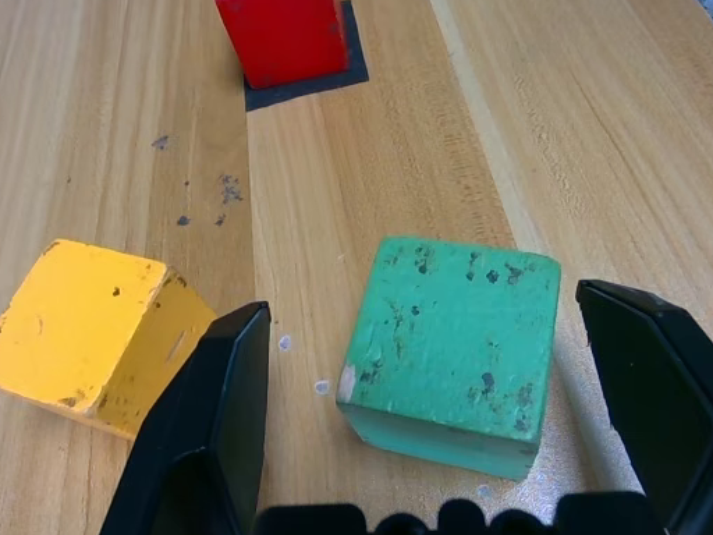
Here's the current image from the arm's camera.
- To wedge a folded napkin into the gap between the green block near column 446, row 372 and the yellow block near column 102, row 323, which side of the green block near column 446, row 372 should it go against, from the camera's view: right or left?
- left
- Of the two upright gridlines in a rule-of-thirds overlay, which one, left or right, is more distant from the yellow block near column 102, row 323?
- right
